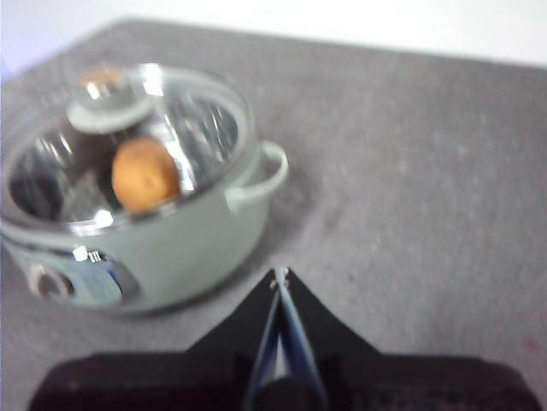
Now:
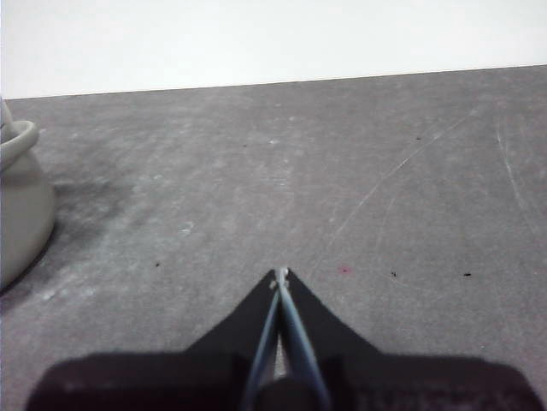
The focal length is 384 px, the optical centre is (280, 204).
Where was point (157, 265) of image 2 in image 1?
[351, 278]
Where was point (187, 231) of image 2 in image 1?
[375, 247]
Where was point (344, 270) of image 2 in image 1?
[530, 342]
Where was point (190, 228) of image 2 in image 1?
[377, 243]
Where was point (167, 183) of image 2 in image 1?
[353, 180]
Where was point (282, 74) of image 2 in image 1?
[476, 47]
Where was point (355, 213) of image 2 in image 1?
out of view
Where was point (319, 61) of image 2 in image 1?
[526, 40]
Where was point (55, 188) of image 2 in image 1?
hidden
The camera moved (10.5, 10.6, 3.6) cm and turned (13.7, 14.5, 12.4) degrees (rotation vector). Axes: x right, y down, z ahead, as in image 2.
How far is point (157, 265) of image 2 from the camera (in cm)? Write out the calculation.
Match in image 1: (351, 278)
Lens distortion: small
With the camera's turn undone = (351, 278) rotated by (-13.7, -14.5, -12.4) degrees = (280, 369)
Shift in x = 280 - 157 = 123 px
Pixels from centre = 280 - 280 = 0 px
Depth = (focal length * move right - pixels from centre * move ahead) / shift = (384 * 10.5 - 0 * 3.6) / 123 = (4032 - 0) / 123 = 4032 / 123 = 32.8 cm
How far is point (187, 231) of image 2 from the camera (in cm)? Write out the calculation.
Match in image 1: (375, 247)
Lens distortion: small
With the camera's turn undone = (375, 247) rotated by (-13.7, -14.5, -12.4) degrees = (296, 329)
Shift in x = 296 - 187 = 109 px
Pixels from centre = 296 - 280 = 16 px
Depth = (focal length * move right - pixels from centre * move ahead) / shift = (384 * 10.5 - 16 * 3.6) / 109 = (4032 - 57.6) / 109 = 3974.4 / 109 = 36.5 cm
